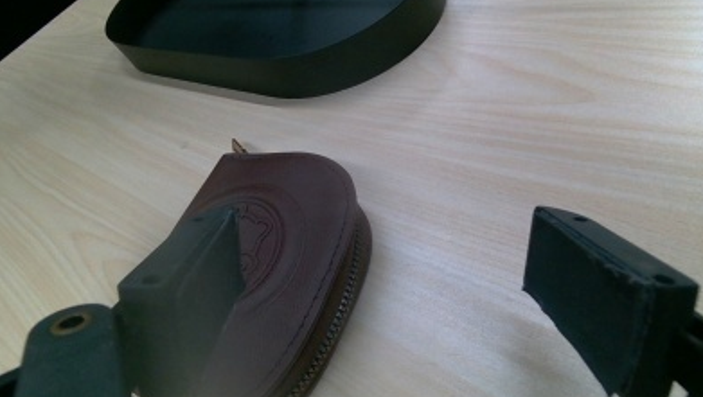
Which has more distance from the camera: the point at (534, 248) or the brown zip pouch at (277, 257)?
Answer: The brown zip pouch at (277, 257)
Could you estimate how far the point at (87, 255) is from the camera? [mm]
Answer: ~215 mm
Can you tell me which is farther away, the point at (446, 24) or the point at (565, 83)?
Answer: The point at (446, 24)
Is the point at (160, 194) out past 400 mm from the camera? Yes or no?
Answer: No
depth from camera for the point at (694, 13)
[mm]
Answer: ~179 mm
From where this photo was taken, how far away is the point at (15, 121)? [mm]
Answer: ~352 mm
